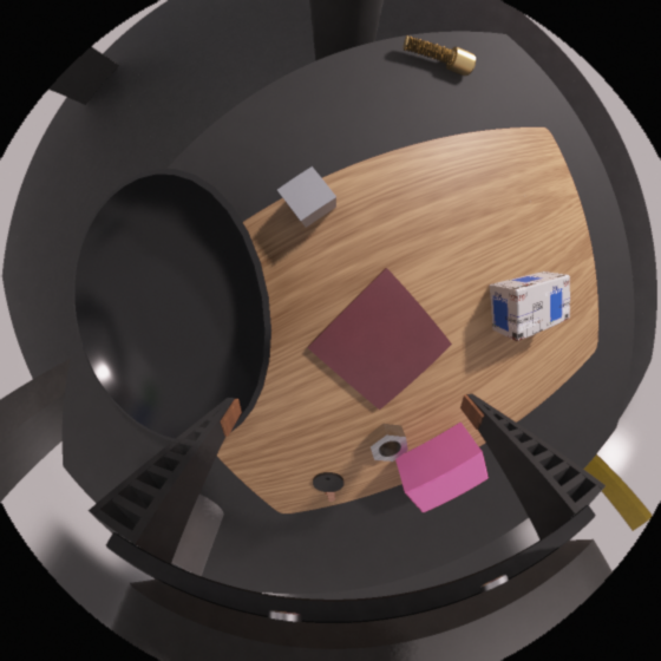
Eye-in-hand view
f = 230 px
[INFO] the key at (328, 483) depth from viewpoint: 6.7 inches
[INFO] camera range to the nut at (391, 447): 6.1 inches
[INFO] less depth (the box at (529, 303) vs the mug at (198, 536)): the box
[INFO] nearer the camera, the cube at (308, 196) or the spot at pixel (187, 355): the cube at (308, 196)
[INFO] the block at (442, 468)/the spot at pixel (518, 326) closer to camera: the spot at pixel (518, 326)
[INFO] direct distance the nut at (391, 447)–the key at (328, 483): 2.6 inches
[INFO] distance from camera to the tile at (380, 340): 5.2 inches
